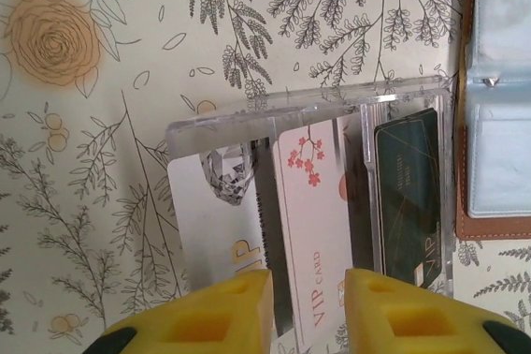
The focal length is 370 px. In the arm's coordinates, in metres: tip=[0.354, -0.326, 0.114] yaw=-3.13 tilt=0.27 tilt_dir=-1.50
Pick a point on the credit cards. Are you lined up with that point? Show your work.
Credit cards: pixel (313, 208)
Going straight down, the gripper lands at: (310, 222)
Offset right in the image ≈ 0.002 m
Offset up in the image ≈ 0.005 m
Image right, in the arm's axes = (cos(yaw), sin(yaw)) = (cos(-3.13), sin(-3.13)) = (-1.000, -0.012)
Image up, in the arm's axes = (-sin(yaw), cos(yaw)) = (0.012, -1.000)
Move = offset right * image right + offset up * image up = 0.002 * (-1.000, -0.012) + 0.005 * (0.012, -1.000) = (-0.002, -0.005) m
Target = tip + move = (0.354, -0.326) + (-0.002, -0.005) = (0.352, -0.331) m
Distance to move = sqrt((-0.002)^2 + (-0.005)^2) = 0.005 m
Lined up (within 0.02 m)? 0.005 < 0.02, so yes
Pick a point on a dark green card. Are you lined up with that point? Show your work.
Dark green card: pixel (407, 199)
Going straight down, the gripper lands at: (310, 222)
Offset right in the image ≈ 0.042 m
Offset up in the image ≈ 0.002 m
Image right, in the arm's axes = (cos(yaw), sin(yaw)) = (cos(-3.13), sin(-3.13)) = (-1.000, -0.012)
Image up, in the arm's axes = (-sin(yaw), cos(yaw)) = (0.012, -1.000)
Move = offset right * image right + offset up * image up = 0.042 * (-1.000, -0.012) + 0.002 * (0.012, -1.000) = (-0.042, -0.003) m
Target = tip + move = (0.354, -0.326) + (-0.042, -0.003) = (0.312, -0.329) m
Distance to move = sqrt((-0.042)^2 + (-0.003)^2) = 0.042 m
Lined up (within 0.02 m)? 0.042 >= 0.02, so no
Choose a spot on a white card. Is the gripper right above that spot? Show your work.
White card: pixel (201, 227)
Going straight down, the gripper lands at: (310, 222)
Offset right in the image ≈ -0.037 m
Offset up in the image ≈ 0.003 m
Image right, in the arm's axes = (cos(yaw), sin(yaw)) = (cos(-3.13), sin(-3.13)) = (-1.000, -0.012)
Image up, in the arm's axes = (-sin(yaw), cos(yaw)) = (0.012, -1.000)
Move = offset right * image right + offset up * image up = -0.037 * (-1.000, -0.012) + 0.003 * (0.012, -1.000) = (0.037, -0.003) m
Target = tip + move = (0.354, -0.326) + (0.037, -0.003) = (0.391, -0.329) m
Distance to move = sqrt(0.037^2 + (-0.003)^2) = 0.037 m
Lined up (within 0.02 m)? 0.037 >= 0.02, so no
